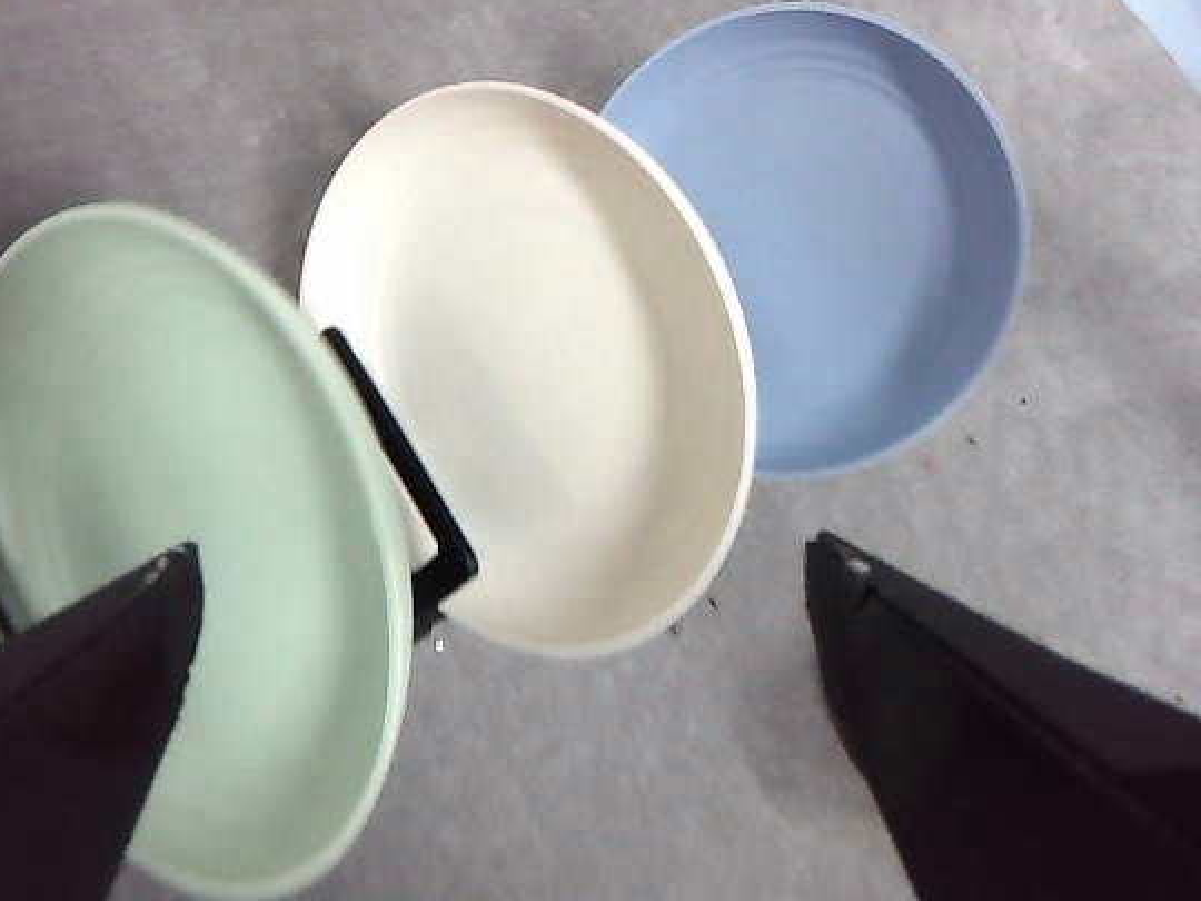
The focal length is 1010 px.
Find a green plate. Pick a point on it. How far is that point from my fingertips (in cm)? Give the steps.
Where the fingertips would meet: pixel (505, 572), depth: about 13.3 cm
Green plate: pixel (256, 523), depth: about 29.8 cm
Ahead = object depth - fingertip depth = 29.8 - 13.3 = 16.5 cm
Right of the fingertips: about -7.3 cm
Down from the fingertips: about 1.9 cm
Straight-line distance = sqrt(ahead^2 + right^2 + down^2) = sqrt(16.5^2 + (-7.3)^2 + 1.9^2) = 18.1 cm
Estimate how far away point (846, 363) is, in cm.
43.2
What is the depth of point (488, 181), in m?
0.357
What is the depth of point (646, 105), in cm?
44.1
